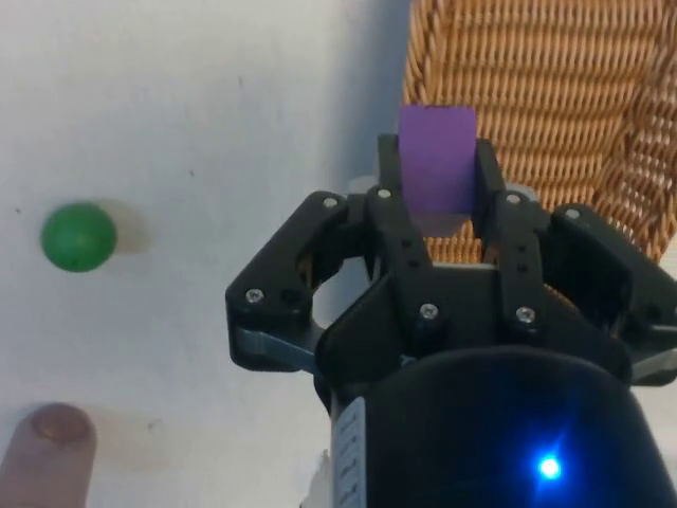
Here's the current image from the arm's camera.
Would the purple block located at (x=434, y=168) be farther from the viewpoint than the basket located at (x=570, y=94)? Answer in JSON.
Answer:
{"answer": false}
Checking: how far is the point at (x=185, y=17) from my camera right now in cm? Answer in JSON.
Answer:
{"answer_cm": 35.6}
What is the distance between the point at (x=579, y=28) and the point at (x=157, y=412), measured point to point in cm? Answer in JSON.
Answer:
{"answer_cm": 42.5}
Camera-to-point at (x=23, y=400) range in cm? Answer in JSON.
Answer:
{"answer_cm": 51.8}
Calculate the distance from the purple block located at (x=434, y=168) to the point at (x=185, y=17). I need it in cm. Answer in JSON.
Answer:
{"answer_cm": 21.2}
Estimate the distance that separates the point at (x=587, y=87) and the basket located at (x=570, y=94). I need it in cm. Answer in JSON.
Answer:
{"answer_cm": 1.1}
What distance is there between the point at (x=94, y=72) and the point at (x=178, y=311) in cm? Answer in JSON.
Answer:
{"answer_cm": 18.3}
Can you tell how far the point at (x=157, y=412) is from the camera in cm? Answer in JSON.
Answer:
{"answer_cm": 54.2}
